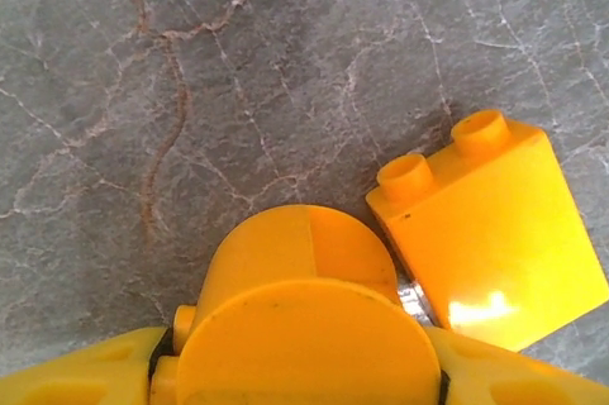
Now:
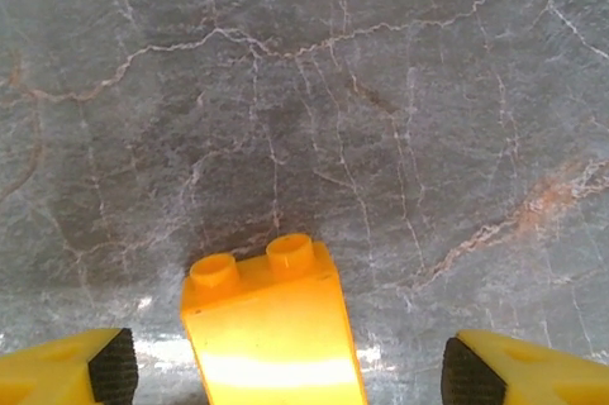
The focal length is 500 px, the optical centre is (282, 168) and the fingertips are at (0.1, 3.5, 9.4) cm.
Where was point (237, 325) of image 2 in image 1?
[451, 219]
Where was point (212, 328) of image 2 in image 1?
[424, 230]
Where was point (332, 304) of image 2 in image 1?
[547, 170]
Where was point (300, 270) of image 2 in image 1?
[502, 143]
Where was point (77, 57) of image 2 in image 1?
out of view
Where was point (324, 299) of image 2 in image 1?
[538, 166]
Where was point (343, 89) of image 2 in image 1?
out of view
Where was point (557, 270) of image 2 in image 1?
out of view
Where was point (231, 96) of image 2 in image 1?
out of view
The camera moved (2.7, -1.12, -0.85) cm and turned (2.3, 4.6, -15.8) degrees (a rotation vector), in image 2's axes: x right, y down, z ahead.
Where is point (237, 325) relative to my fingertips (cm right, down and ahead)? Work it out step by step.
Same point in image 1: (451, 219)
Lens distortion: small
Without the rotation = (451, 219) rotated by (-2.3, -4.6, 15.8) degrees = (386, 276)
Shift in x = 386 − 237 = 149 px
Pixels from centre = 386 − 282 = 104 px
Depth = (focal length × move right − pixels from centre × move ahead) / shift = (500 × 2.7 − 104 × (-0.85)) / 149 = (1350 − (-88.4)) / 149 = 1438.4 / 149 = 9.7 cm
Right of the camera = (x − centre x) × depth / focal length = (237 − 282) × 9.7 / 500 = -0.9 cm
Down from the camera = (y − centre y) × depth / focal length = (325 − 168) × 9.7 / 500 = 3.0 cm
Offset = (right, down, depth) − fingertips = (-0.9, 3.0, 9.7) − (0.1, 3.5, 9.4) = (-1.0, -0.5, 0.3) cm
Between the fingers? yes
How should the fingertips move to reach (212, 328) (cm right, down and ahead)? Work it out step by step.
Same point in image 1: (424, 230)
Lens distortion: small
Without the rotation = (424, 230) rotated by (-2.3, -4.6, 15.8) degrees = (358, 280)
Shift in x = 358 − 212 = 146 px
Pixels from centre = 358 − 282 = 76 px
Depth = (focal length × move right − pixels from centre × move ahead) / shift = (500 × 2.7 − 76 × (-0.85)) / 146 = (1350 − (-64.6)) / 146 = 1414.6 / 146 = 9.7 cm
Right of the camera = (x − centre x) × depth / focal length = (212 − 282) × 9.7 / 500 = -1.4 cm
Down from the camera = (y − centre y) × depth / focal length = (328 − 168) × 9.7 / 500 = 3.1 cm
Offset = (right, down, depth) − fingertips = (-1.4, 3.1, 9.7) − (0.1, 3.5, 9.4) = (-1.5, -0.4, 0.3) cm
Between the fingers? yes
